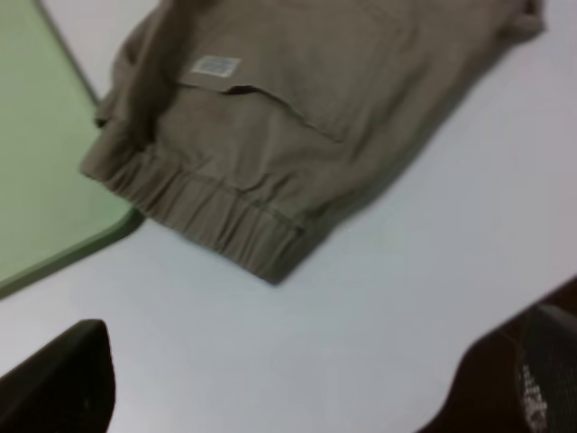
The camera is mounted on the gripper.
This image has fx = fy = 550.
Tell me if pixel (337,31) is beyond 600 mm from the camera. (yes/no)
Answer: no
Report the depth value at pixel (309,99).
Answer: 365 mm
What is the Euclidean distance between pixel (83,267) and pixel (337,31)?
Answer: 244 mm
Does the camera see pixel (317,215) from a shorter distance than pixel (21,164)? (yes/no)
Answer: yes
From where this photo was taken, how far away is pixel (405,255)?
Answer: 363 mm
